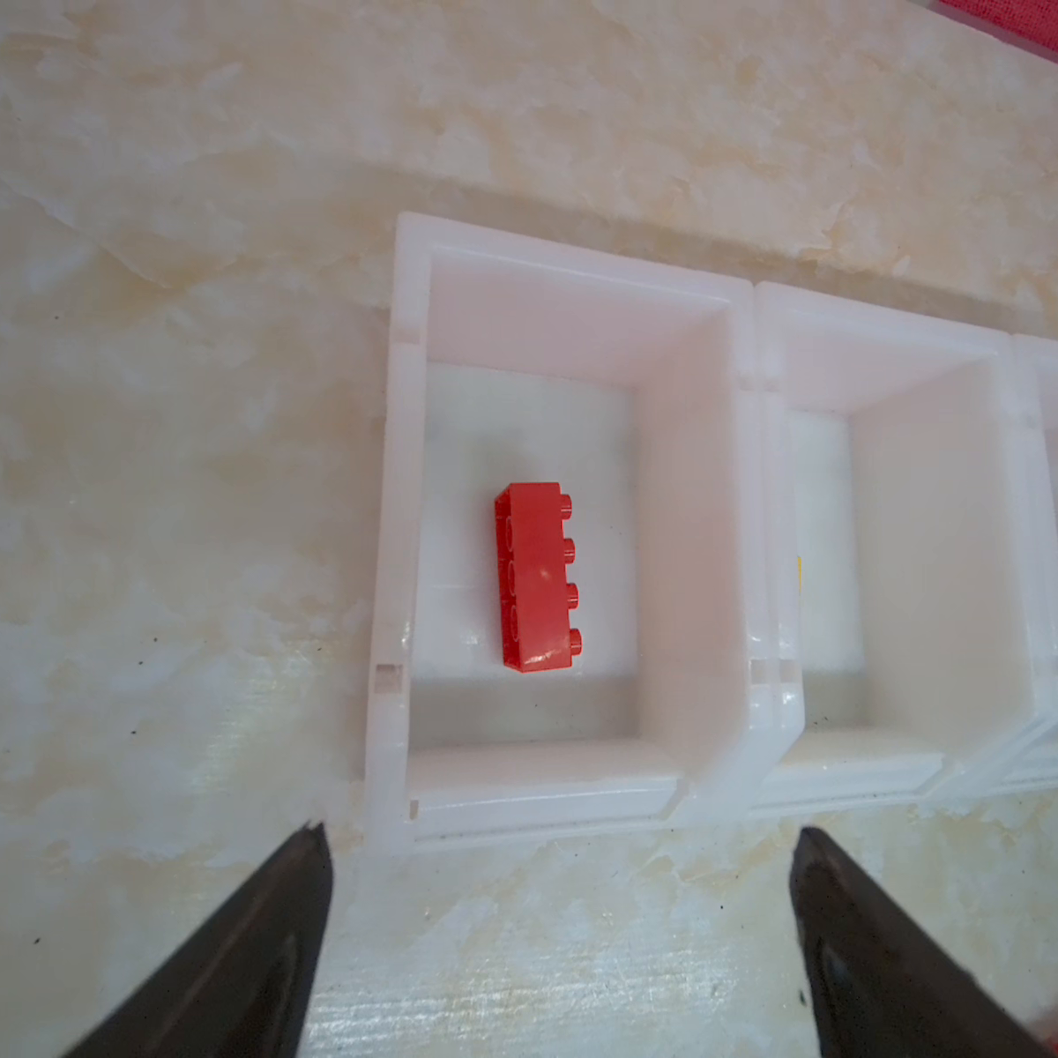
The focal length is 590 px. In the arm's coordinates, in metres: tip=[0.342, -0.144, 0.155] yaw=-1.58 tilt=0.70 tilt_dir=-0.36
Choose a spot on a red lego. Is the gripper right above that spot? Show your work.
Red lego: at (533, 553)
Going straight down, the gripper lands at: (450, 728)
Error right in the image ≈ 0.024 m
Error up in the image ≈ 0.060 m
Image right, in the arm's axes = (cos(yaw), sin(yaw)) = (cos(-1.58), sin(-1.58)) = (-0.009, -1.000)
Image up, in the arm's axes = (-sin(yaw), cos(yaw)) = (1.000, -0.009)
Move = error right × image right + error up × image up = 0.024 × (-0.009, -1.000) + 0.060 × (1.000, -0.009) = (0.060, -0.025) m
Target = tip + move = (0.342, -0.144) + (0.060, -0.025) = (0.402, -0.169) m
Distance to move = √(0.060² + (-0.025)²) = 0.065 m
Lined up (within 0.02 m)? 0.065 ≥ 0.02, so no
